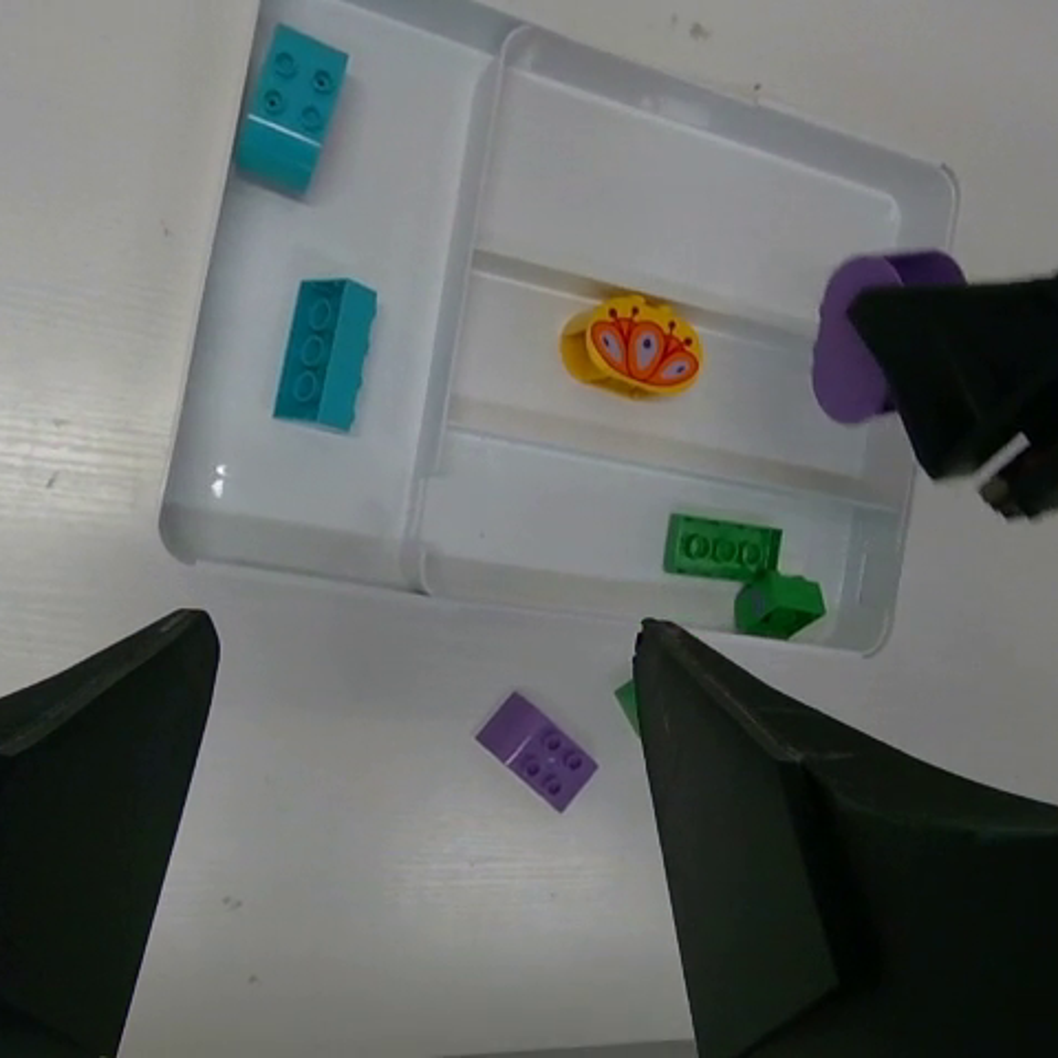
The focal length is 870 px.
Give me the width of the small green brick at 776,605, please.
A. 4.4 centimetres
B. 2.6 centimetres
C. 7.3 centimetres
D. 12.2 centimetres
A
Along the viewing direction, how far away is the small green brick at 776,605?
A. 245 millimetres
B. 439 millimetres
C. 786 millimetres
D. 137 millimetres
B
